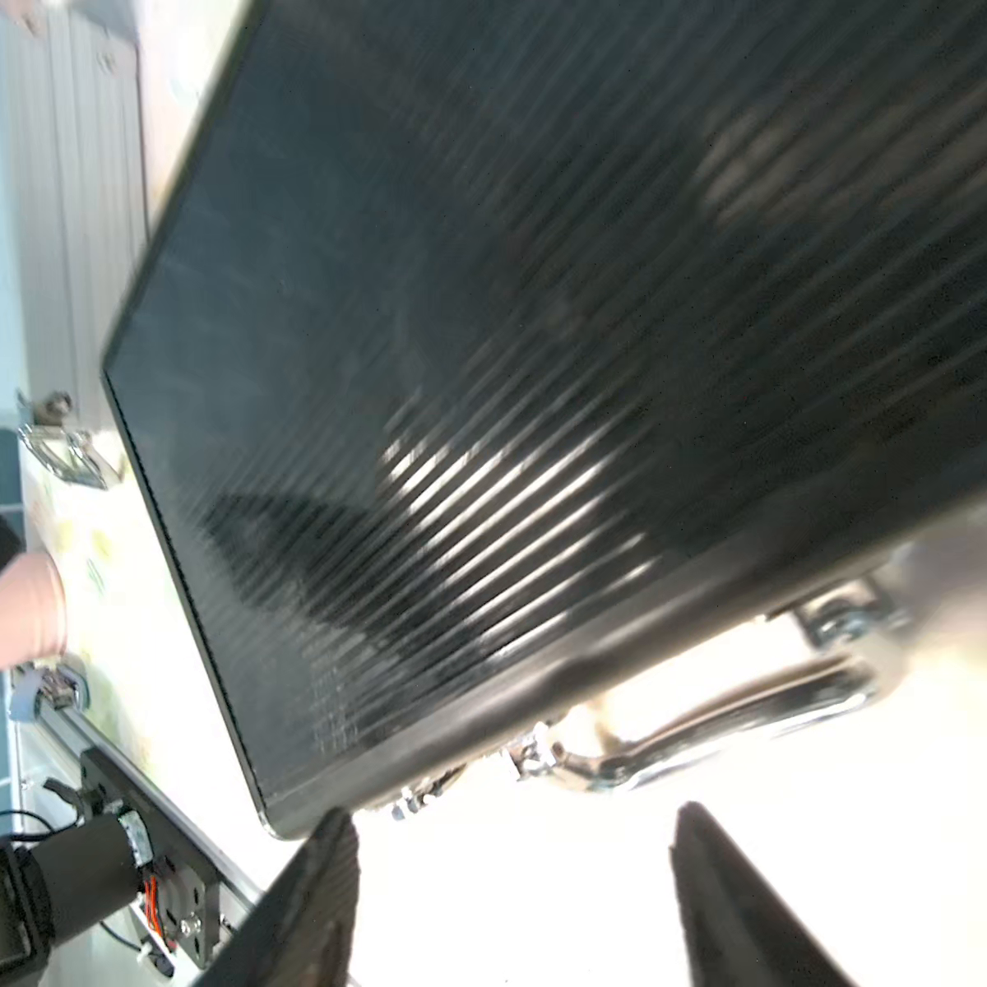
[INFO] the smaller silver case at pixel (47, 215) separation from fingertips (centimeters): 36.0
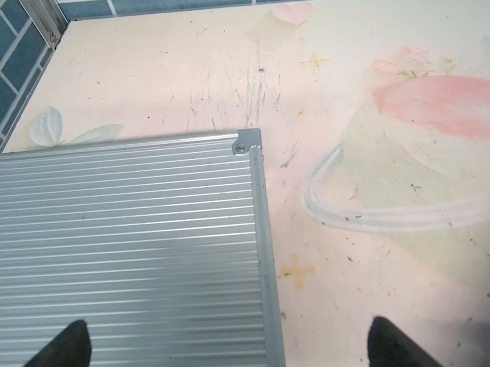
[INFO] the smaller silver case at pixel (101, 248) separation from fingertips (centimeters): 16.0
